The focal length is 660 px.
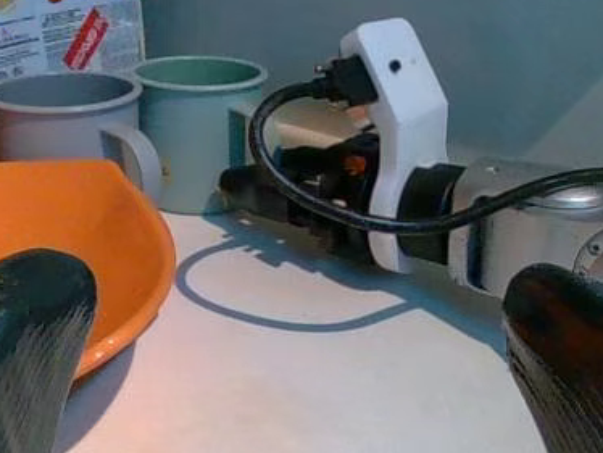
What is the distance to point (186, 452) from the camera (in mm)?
219

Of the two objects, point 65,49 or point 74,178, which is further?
point 65,49

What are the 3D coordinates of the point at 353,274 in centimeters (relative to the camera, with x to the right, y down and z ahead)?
(2.6, 2.5, 33.5)

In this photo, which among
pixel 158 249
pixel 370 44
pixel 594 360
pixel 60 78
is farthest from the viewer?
pixel 60 78

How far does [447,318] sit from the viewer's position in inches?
12.03

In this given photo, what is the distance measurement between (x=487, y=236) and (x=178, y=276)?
0.147m

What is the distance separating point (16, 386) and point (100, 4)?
1.282 ft

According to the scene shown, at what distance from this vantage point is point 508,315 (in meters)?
0.104

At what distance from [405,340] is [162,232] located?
0.116 meters

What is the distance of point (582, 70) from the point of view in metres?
0.332

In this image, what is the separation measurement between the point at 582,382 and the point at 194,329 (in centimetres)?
21.8

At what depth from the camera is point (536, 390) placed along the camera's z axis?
0.095 metres

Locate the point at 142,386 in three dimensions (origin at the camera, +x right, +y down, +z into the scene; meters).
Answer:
(-0.061, 0.061, 0.246)

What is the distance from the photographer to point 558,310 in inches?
3.53

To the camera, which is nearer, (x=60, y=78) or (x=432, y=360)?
(x=432, y=360)

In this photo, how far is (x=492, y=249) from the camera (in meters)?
0.274

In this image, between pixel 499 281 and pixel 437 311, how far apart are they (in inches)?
1.63

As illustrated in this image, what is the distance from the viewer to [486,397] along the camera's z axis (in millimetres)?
258

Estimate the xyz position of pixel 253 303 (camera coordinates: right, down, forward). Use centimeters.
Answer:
(-2.2, 3.6, 30.5)

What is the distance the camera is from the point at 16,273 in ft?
0.264

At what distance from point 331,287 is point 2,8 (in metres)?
0.239

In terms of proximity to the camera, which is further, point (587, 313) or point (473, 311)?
point (473, 311)

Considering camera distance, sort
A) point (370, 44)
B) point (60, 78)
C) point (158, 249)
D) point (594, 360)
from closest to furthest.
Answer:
point (594, 360)
point (158, 249)
point (370, 44)
point (60, 78)
